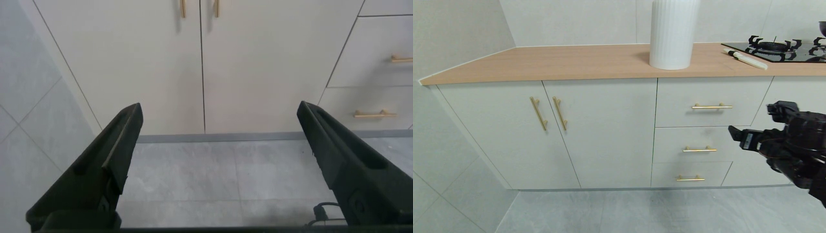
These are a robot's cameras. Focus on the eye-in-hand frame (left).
Prompt: Tell me the distance between the camera and point (197,80).
Response: 0.706 m

Prompt: Estimate the distance that separates point (219,55) and the cupboard doors seen at (258,58).
Response: 0.123 m

Prompt: From where this photo was taken, how far away is point (321,183)?
Response: 0.824 m

Prompt: Please compute the straight-line distance between point (52,102) and point (197,80).
Response: 0.461 m

Prompt: How far off is the cupboard doors seen at (258,58) from whoever took this picture?
Response: 0.649 m

Prompt: Please report the distance between the lens and point (24,97).
Response: 0.541 m

